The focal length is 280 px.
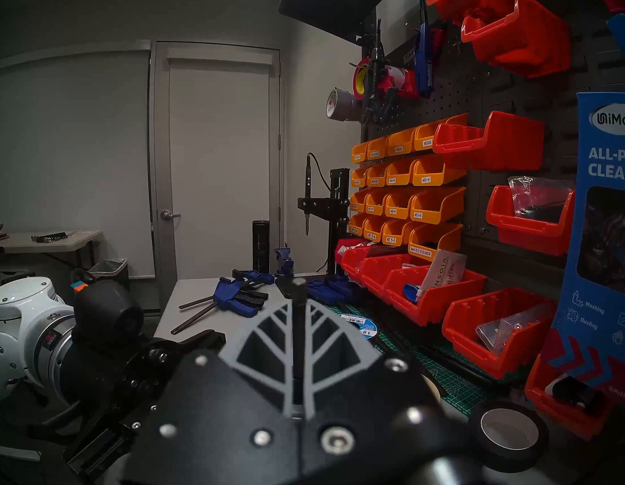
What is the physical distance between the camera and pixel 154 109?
6.517 feet

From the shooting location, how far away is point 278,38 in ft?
7.169

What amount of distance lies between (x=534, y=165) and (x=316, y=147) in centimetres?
136.3

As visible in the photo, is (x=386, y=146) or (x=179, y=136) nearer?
(x=386, y=146)

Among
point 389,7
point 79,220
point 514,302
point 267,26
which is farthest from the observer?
point 267,26

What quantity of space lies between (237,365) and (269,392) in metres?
0.012

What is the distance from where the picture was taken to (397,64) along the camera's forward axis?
730mm

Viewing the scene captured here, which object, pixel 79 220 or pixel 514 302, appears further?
pixel 79 220

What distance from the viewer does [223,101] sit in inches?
85.56

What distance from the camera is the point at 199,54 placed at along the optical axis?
1996 mm

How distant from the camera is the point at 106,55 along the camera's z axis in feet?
5.865

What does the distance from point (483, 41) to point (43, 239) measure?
2394 mm

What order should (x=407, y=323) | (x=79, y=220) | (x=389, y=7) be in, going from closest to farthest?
(x=407, y=323) → (x=389, y=7) → (x=79, y=220)

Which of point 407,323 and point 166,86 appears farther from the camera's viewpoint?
point 166,86

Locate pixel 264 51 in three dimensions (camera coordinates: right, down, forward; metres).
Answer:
(-0.409, -1.657, 2.175)

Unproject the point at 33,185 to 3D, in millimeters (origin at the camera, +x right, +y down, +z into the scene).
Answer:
(-2322, -464, 1786)

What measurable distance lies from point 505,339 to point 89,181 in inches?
106.71

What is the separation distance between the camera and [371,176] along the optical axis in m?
0.776

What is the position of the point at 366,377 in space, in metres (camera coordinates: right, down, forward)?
(0.014, 0.035, 0.070)

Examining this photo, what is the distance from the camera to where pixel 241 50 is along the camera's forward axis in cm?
209.9

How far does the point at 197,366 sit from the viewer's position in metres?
0.071

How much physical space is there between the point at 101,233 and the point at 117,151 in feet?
2.284

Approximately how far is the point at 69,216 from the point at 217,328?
2.299 metres
